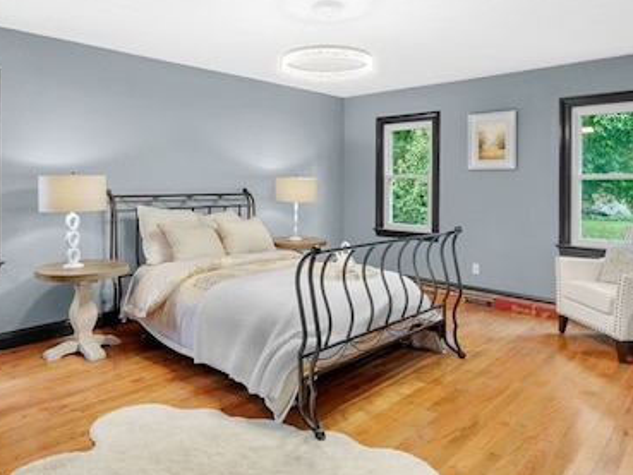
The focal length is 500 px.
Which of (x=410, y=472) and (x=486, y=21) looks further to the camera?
(x=486, y=21)

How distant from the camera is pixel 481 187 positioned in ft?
19.2

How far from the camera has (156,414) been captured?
289cm

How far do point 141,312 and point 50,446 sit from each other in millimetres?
1415

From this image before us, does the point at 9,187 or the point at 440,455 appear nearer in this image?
the point at 440,455

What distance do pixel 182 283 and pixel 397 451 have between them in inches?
75.4

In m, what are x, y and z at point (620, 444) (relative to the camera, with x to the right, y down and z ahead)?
(1.53, 1.04, 2.78)

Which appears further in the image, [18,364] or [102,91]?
[102,91]

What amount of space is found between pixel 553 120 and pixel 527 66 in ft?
2.05

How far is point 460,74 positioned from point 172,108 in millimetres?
3174

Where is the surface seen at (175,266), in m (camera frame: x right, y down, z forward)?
(-1.12, 0.22, 3.90)

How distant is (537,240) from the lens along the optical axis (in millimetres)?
5507

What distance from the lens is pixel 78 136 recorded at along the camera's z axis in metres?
4.19

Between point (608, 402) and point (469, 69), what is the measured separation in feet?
11.4

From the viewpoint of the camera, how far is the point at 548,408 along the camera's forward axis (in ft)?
10.4

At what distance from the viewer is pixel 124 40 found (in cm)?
408

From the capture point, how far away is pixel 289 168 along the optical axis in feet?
20.6

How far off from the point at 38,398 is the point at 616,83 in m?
5.52

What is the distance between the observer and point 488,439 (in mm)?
2772

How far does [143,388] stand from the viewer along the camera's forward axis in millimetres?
3269

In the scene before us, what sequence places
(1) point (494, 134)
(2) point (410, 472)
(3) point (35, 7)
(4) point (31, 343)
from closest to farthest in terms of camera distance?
(2) point (410, 472)
(3) point (35, 7)
(4) point (31, 343)
(1) point (494, 134)

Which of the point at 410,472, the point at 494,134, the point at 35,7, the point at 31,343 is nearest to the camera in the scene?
the point at 410,472

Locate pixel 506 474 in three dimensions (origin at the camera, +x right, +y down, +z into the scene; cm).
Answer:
(86, 107, 247)
